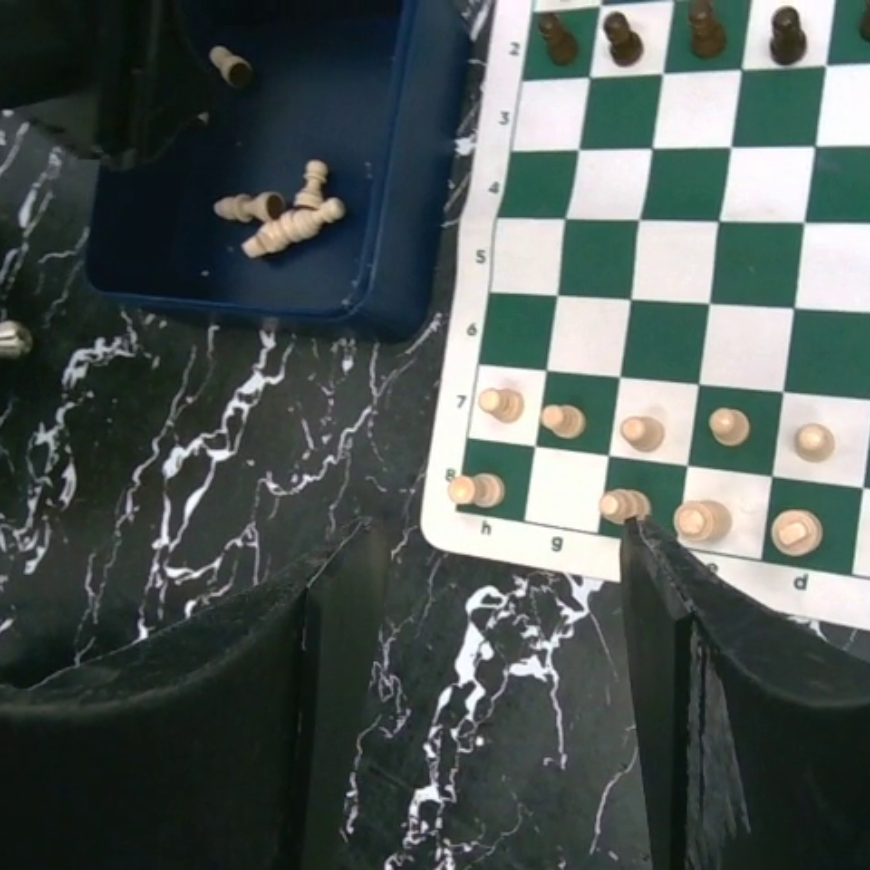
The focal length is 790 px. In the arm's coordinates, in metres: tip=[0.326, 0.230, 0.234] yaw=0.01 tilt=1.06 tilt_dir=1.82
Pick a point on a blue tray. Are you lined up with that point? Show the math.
Blue tray: at (348, 100)
Going straight down, the gripper lands at: (705, 543)
Offset right in the picture ~ -0.187 m
Offset up in the picture ~ 0.247 m
Picture right, in the arm's axes = (cos(yaw), sin(yaw)) = (cos(0.01), sin(0.01)) = (1.000, 0.010)
Picture up, in the arm's axes = (-sin(yaw), cos(yaw)) = (-0.010, 1.000)
Move = offset right * picture right + offset up * picture up = -0.187 * (1.000, 0.010) + 0.247 * (-0.010, 1.000) = (-0.189, 0.245) m
Target = tip + move = (0.326, 0.230) + (-0.189, 0.245) = (0.137, 0.475) m
Length of the move = sqrt((-0.189)**2 + 0.245**2) = 0.309 m
Lined up (within 0.02 m)? 0.309 >= 0.02, so no
